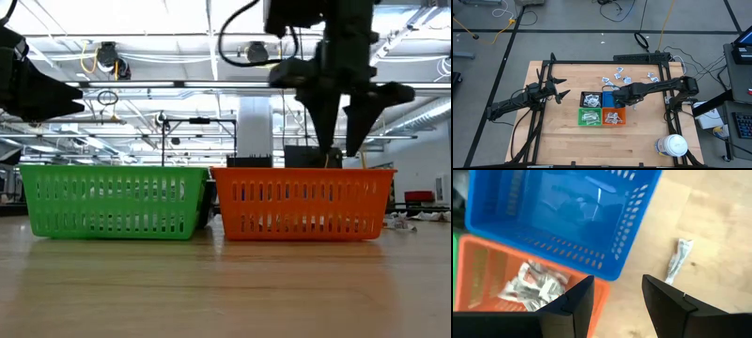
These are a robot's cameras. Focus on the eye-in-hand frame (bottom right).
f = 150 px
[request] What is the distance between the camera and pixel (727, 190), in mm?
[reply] around 169 millimeters
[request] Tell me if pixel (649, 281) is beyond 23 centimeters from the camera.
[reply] nope
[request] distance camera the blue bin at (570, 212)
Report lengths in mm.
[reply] around 185 millimeters
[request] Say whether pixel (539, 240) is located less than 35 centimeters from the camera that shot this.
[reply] yep
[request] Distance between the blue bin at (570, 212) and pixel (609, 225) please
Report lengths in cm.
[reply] around 5.1 centimeters
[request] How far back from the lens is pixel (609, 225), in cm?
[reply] around 18.4 centimeters
